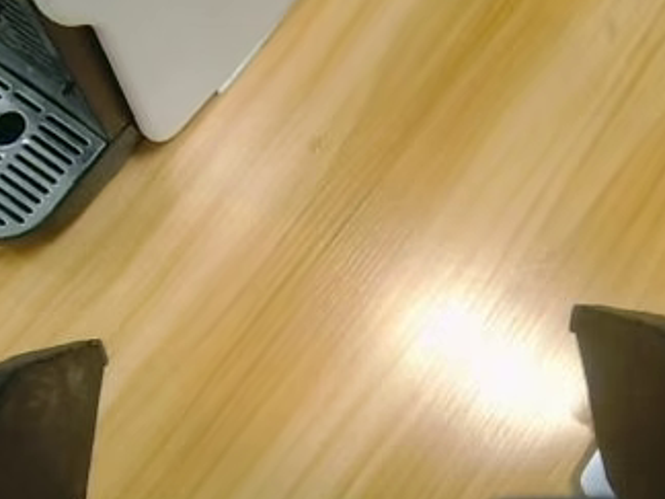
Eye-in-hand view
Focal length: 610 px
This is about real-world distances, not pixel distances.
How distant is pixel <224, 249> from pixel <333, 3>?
15.5 centimetres
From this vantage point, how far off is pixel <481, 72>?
37.4 centimetres
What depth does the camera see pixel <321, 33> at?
37.3 centimetres
